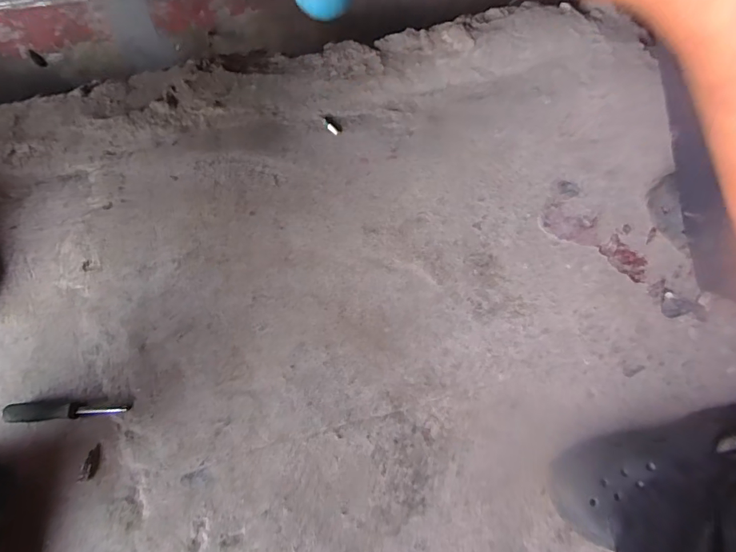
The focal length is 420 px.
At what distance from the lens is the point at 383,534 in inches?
18.23

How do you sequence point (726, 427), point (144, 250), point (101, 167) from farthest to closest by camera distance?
1. point (101, 167)
2. point (144, 250)
3. point (726, 427)

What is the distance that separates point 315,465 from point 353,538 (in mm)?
89

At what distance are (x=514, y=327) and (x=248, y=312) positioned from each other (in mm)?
357

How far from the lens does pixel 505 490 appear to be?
0.48 meters

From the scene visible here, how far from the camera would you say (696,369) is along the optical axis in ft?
1.70

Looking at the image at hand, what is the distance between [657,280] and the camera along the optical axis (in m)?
0.57

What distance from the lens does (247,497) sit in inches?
18.84

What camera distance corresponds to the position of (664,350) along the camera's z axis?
53.0cm

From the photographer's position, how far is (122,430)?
51.4cm

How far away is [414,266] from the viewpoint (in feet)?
1.92

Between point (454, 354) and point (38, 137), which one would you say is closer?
point (454, 354)

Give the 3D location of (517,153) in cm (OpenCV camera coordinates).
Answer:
(23.0, -18.8, 65.2)

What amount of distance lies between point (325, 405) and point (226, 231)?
292 millimetres

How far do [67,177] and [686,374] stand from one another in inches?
36.28

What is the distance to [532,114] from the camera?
672 mm

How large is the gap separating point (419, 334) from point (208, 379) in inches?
11.02

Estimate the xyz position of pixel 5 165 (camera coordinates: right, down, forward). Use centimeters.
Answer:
(-55.9, -17.0, 63.6)

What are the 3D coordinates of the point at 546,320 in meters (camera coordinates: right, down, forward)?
(0.235, 0.060, 0.550)

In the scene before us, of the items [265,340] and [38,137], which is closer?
[265,340]

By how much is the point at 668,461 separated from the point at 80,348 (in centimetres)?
71.1

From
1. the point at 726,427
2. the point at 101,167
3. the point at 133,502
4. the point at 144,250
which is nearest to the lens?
the point at 726,427

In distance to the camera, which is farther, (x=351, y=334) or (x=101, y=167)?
(x=101, y=167)
